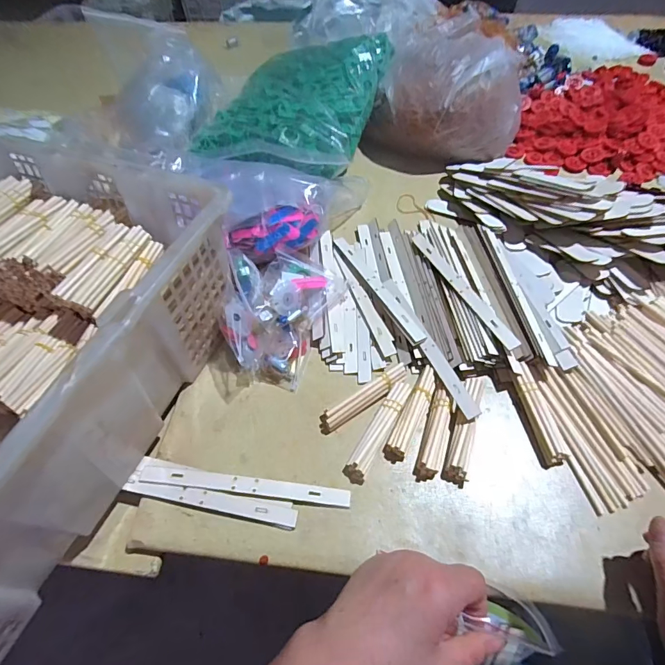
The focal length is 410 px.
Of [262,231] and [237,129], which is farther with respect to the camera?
[237,129]

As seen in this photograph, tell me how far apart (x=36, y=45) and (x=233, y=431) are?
1.281 metres

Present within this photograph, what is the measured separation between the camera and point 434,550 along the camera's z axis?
14.02 inches

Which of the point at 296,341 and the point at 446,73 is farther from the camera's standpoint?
the point at 446,73

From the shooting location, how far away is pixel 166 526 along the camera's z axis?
1.223 ft

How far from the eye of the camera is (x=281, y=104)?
0.583 meters

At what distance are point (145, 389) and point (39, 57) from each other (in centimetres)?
119.3

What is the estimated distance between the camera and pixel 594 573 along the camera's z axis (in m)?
0.344

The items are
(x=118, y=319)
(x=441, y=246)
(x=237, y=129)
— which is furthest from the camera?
(x=237, y=129)

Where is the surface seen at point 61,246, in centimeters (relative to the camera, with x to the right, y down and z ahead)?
(-27.2, -8.6, 41.5)

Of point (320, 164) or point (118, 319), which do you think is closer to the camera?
point (118, 319)

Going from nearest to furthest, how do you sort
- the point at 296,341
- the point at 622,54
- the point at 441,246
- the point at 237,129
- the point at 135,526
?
the point at 135,526, the point at 296,341, the point at 441,246, the point at 237,129, the point at 622,54

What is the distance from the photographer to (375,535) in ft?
1.204

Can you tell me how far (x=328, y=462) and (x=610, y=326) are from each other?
1.121 ft

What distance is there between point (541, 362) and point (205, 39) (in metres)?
1.048

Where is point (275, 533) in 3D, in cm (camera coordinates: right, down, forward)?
(-5.0, 17.8, 36.5)

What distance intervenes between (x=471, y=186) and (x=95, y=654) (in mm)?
1210

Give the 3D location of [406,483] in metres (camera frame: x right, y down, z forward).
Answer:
(0.070, 0.143, 0.391)

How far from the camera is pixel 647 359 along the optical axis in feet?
1.422

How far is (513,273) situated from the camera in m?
0.502

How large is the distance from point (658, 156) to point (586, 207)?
11.59 inches

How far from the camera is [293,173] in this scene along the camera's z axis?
509 millimetres

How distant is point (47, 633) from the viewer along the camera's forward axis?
3.033 feet
